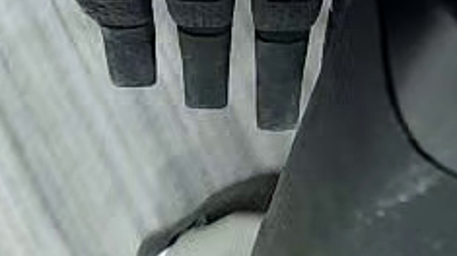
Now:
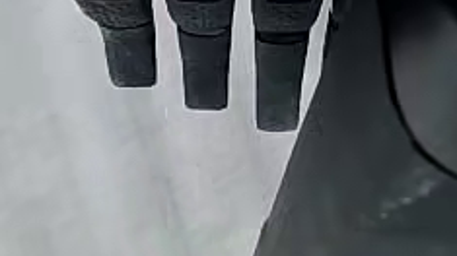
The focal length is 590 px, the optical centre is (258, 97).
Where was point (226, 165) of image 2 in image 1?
out of view
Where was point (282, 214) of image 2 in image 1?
on the gripper
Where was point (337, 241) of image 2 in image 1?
on the gripper
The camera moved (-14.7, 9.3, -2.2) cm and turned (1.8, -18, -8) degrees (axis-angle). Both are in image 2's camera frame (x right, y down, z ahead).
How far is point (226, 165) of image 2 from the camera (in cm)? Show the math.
In image 1: out of view, so can't triangulate
Depth ≈ 67.5 cm
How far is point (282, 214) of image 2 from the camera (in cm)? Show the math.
In image 1: it moves with the camera, so can't triangulate
Depth ≈ 8.2 cm
